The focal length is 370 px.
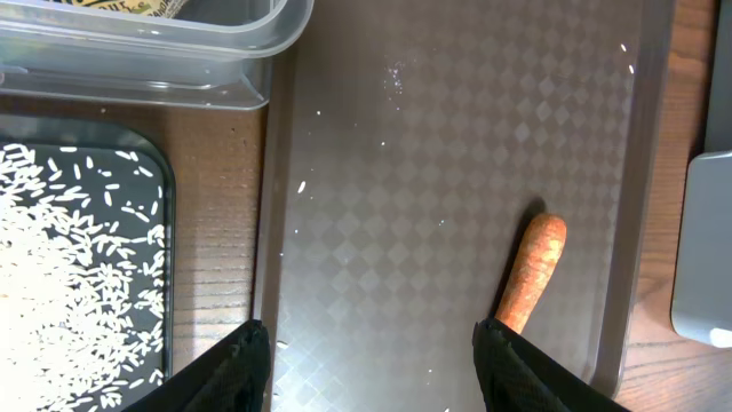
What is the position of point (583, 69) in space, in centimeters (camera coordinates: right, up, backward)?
(16.3, 10.4, -27.9)

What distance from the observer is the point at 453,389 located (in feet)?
0.872

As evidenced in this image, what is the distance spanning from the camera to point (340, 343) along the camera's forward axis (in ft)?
0.758

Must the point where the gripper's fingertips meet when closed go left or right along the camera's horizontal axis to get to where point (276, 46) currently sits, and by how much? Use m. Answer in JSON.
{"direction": "left", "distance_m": 0.026}

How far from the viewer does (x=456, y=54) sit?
240 millimetres

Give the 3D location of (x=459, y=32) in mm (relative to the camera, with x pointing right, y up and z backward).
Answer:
(59, 112, -239)

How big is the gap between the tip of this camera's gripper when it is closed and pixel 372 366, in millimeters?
161

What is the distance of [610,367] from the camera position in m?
0.309

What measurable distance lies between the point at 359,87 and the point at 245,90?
0.065 m

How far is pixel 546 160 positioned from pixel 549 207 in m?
0.036

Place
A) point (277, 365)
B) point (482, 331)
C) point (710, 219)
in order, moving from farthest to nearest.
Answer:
point (710, 219) → point (277, 365) → point (482, 331)

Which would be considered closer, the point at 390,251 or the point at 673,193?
the point at 390,251

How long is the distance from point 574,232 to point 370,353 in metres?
0.186

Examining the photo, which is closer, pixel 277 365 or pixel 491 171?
pixel 277 365

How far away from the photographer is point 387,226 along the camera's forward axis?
0.234m

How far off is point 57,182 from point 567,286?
0.337m

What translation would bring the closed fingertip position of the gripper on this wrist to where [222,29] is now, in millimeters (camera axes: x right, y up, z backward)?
(-39, 82, -5)

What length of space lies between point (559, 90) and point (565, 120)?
2.2 cm

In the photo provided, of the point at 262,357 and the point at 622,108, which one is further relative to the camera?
the point at 622,108

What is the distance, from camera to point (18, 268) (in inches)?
6.70

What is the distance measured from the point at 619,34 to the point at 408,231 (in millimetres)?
233

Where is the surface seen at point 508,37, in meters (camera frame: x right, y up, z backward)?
(0.096, 0.116, -0.253)

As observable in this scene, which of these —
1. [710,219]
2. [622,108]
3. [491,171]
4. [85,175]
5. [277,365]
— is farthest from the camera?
[710,219]

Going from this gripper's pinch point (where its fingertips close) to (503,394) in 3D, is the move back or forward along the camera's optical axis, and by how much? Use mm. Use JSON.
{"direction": "back", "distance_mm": 18}

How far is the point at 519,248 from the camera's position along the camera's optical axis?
0.264 metres

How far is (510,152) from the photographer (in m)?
0.263

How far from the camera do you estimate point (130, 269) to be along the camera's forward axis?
186 millimetres
